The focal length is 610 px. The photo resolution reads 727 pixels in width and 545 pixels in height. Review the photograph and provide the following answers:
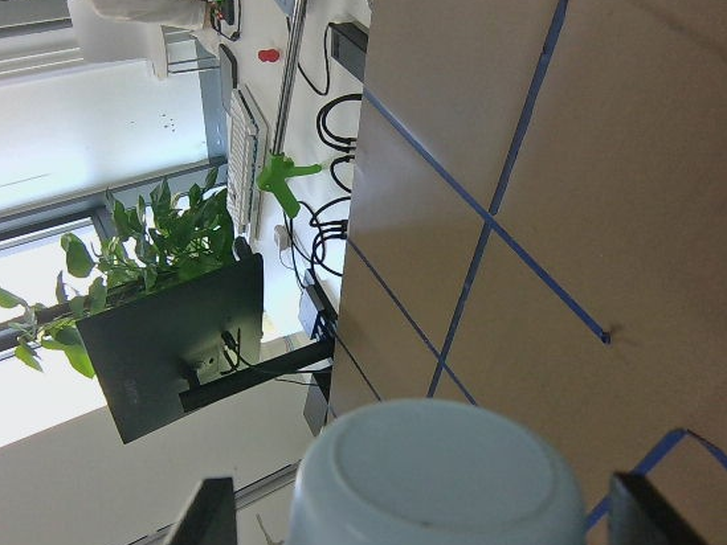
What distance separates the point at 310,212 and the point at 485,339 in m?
0.581

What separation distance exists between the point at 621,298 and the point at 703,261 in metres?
0.082

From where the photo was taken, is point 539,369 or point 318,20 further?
point 318,20

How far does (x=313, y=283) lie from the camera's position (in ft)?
4.163

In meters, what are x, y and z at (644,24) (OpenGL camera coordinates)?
(0.177, 0.157, -0.379)

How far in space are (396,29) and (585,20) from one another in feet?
0.795

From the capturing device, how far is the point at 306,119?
1.037m

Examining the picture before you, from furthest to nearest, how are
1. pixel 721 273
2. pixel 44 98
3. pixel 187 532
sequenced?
pixel 44 98, pixel 721 273, pixel 187 532

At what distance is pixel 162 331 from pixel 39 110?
2807 mm

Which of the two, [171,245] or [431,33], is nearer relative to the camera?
[431,33]

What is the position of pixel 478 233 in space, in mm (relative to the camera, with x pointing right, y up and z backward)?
(115, 39, -609)

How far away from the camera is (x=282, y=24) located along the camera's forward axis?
3.272 feet

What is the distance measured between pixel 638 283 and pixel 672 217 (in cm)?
6.3

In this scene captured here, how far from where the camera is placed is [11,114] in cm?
325.0

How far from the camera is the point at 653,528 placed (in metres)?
0.121

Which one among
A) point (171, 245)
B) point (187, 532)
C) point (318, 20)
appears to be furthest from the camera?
point (171, 245)

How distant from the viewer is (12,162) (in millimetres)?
3416

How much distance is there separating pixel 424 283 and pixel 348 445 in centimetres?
62.2

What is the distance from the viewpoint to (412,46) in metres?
0.601

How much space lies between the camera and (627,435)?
0.520m

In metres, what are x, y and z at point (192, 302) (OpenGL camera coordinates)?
(-0.294, -0.051, -1.063)

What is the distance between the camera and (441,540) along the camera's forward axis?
10.8 centimetres

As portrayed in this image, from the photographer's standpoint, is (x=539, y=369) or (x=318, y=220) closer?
(x=539, y=369)
